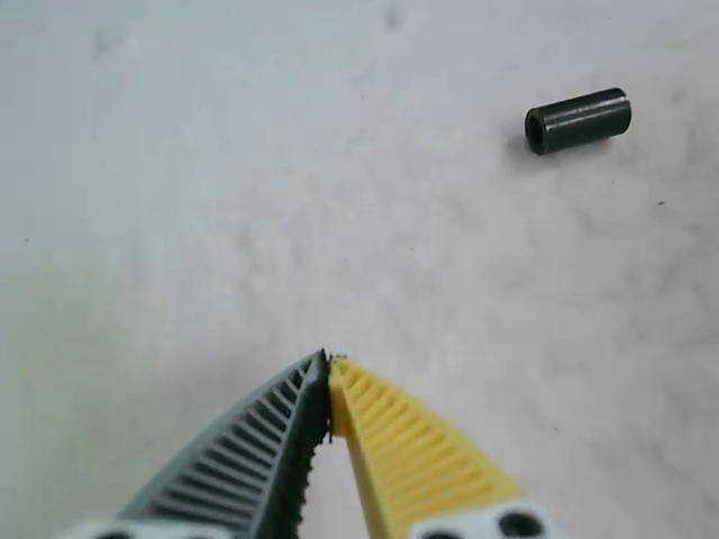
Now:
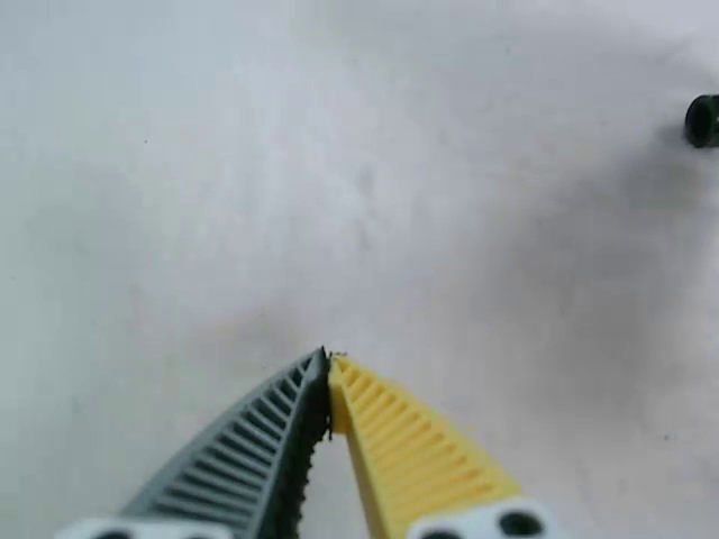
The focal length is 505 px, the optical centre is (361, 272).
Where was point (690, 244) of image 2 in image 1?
[549, 248]
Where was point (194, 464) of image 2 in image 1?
on the gripper
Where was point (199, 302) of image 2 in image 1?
[98, 391]
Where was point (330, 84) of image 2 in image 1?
[205, 157]
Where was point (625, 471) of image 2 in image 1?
[524, 473]
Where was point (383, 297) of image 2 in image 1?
[279, 350]
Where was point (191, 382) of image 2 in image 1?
[98, 473]
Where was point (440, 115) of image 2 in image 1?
[312, 168]
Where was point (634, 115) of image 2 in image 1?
[483, 140]
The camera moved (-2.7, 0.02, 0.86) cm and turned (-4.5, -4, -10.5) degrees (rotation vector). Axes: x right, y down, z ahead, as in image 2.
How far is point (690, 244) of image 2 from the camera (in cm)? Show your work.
Match in image 1: (549, 248)
Lens distortion: small
Corrected for the turn = (549, 248) rotated by (4.5, 4, 10.5) degrees = (596, 246)
Disparity in x = 596 - 690 = -94 px
Pixels from centre = 596 - 361 = 235 px
Depth = (focal length * move right - pixels from centre * move ahead) / disparity = (505 * (-2.7) - 235 * 0.86) / (-94) = (-1363.5 - 202.1) / (-94) = -1565.6 / (-94) = 16.7 cm
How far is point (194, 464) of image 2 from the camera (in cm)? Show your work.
Match in image 1: it moves with the camera, so can't triangulate
Estimated depth ~ 9.0 cm
